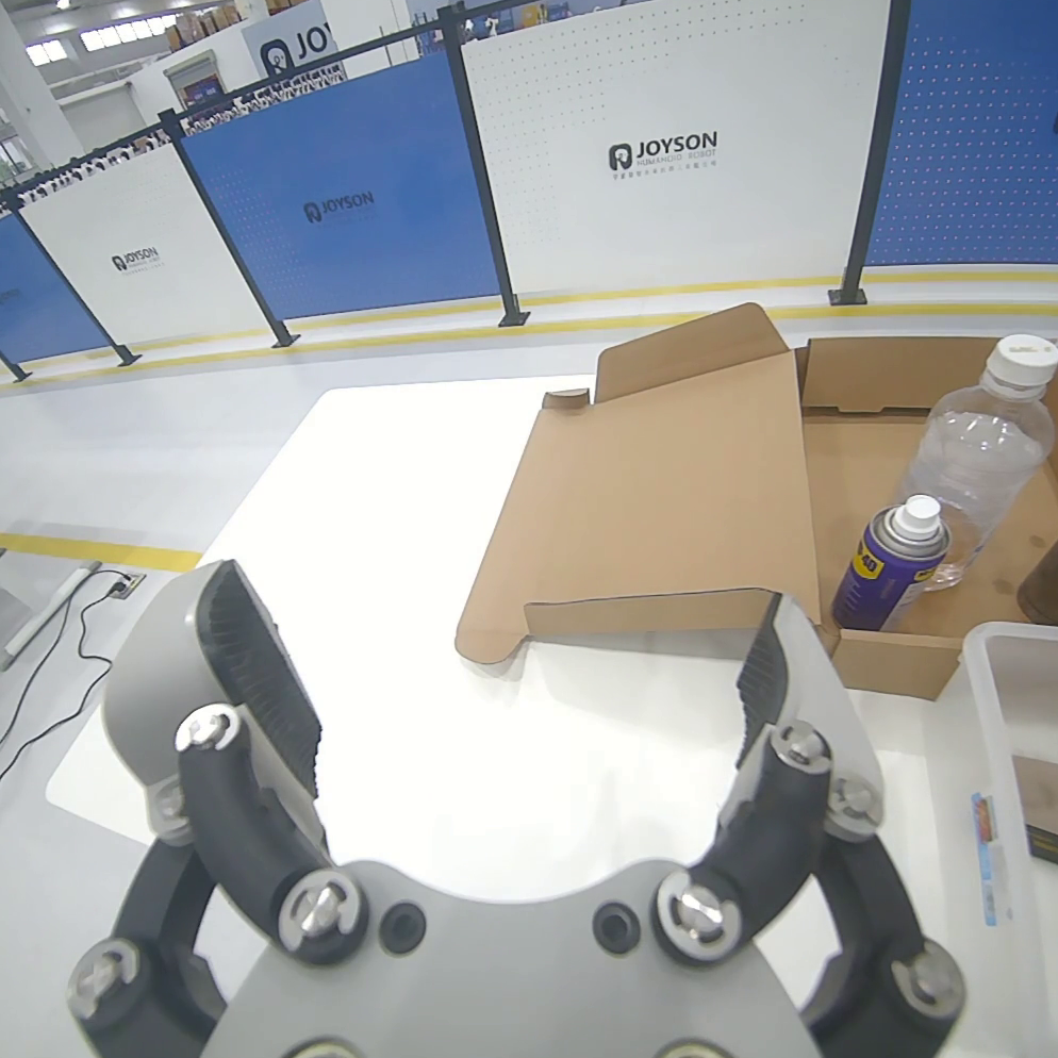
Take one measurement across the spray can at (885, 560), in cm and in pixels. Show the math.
Actual span ≈ 4.3 cm
Endpoints: (859, 544), (923, 585)
Apparent span = sqrt((923 - 859)^2 + (585 - 544)^2) = 76 px
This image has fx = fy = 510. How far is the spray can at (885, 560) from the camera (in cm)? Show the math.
Distance from the camera = focal length * actual span / apparent span = 510 * 4.3 / 76 = 28.9 cm
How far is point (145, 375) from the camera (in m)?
3.263
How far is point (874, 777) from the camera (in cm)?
8.1
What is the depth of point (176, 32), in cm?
250.2
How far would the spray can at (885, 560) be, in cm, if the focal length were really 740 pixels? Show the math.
Distance from the camera = focal length * actual span / apparent span = 740 * 4.3 / 76 = 41.9 cm
